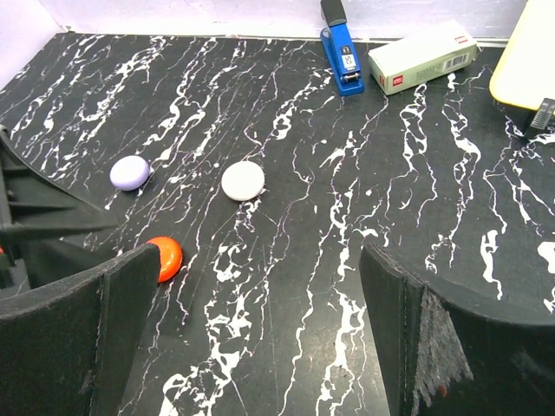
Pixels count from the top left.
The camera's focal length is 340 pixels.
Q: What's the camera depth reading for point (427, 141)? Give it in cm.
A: about 38.5 cm
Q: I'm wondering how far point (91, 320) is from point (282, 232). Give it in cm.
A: about 27.6 cm
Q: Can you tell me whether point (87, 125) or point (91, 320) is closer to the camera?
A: point (91, 320)
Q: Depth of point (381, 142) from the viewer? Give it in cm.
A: about 39.7 cm
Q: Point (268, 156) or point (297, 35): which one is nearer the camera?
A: point (268, 156)
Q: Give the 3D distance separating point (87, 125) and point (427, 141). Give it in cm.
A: about 48.7 cm
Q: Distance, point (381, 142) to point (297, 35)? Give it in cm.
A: about 25.9 cm
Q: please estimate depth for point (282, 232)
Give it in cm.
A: about 36.2 cm
